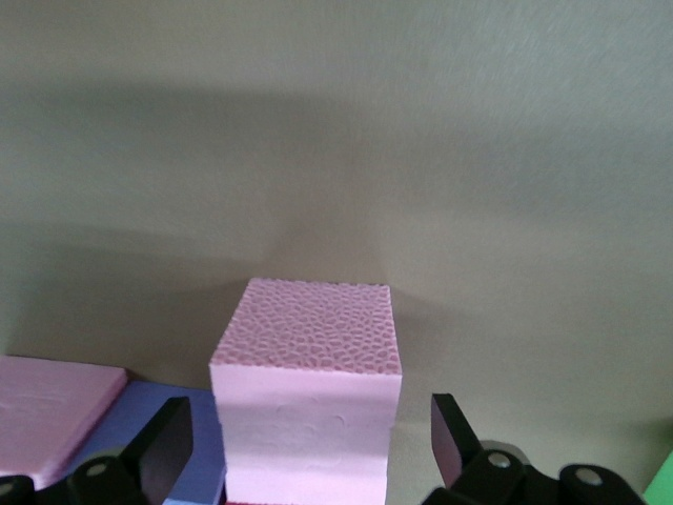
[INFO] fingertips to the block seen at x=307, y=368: 4.6 cm
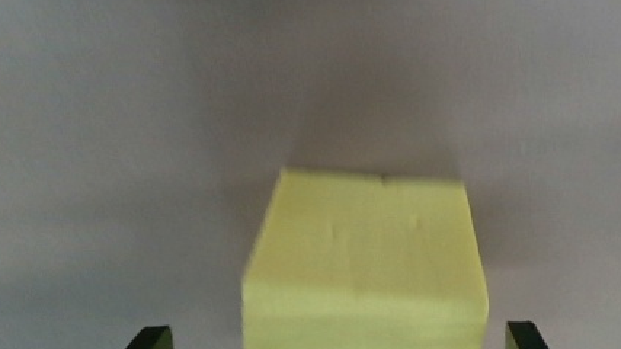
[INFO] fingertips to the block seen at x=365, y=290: 2.9 cm
